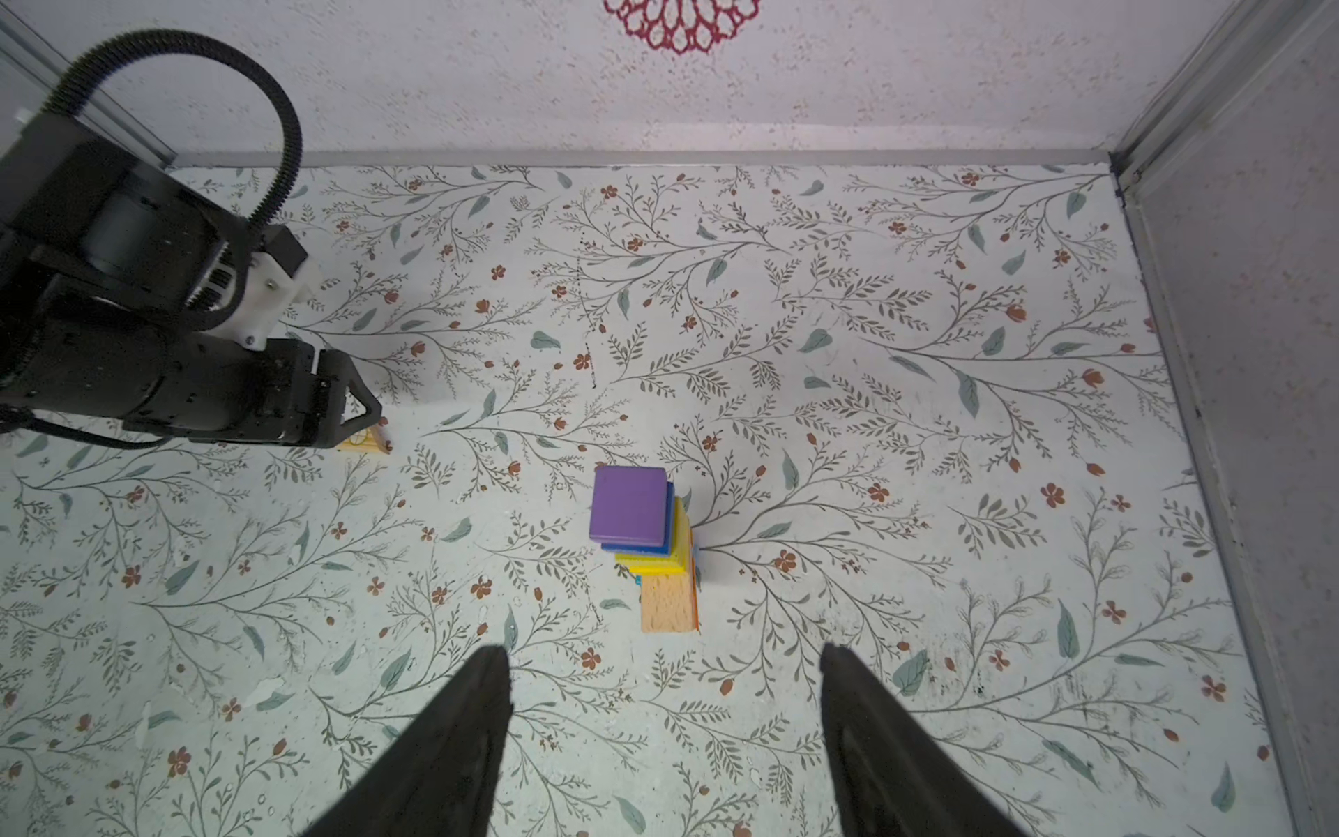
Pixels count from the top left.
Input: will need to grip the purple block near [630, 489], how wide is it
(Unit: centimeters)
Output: 3.0 centimeters.
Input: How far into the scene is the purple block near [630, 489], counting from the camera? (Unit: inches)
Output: 7.7 inches.
